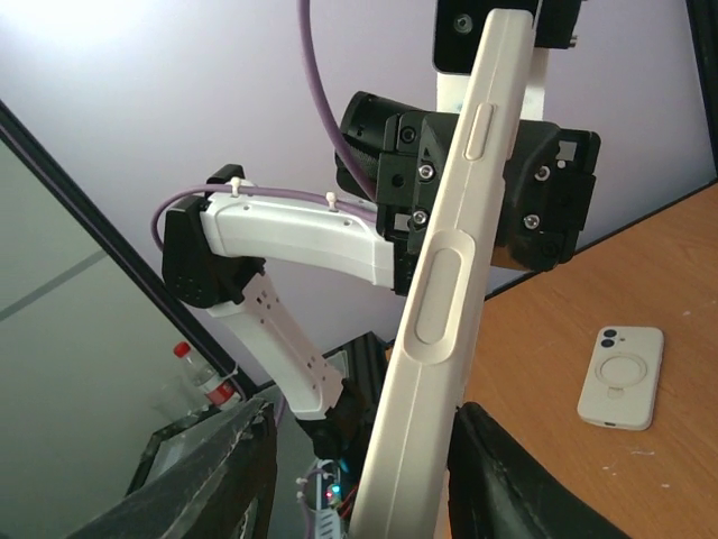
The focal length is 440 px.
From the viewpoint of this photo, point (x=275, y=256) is 391 millimeters away.
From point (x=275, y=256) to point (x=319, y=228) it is 57 millimeters.
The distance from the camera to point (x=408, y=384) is 76 millimeters.
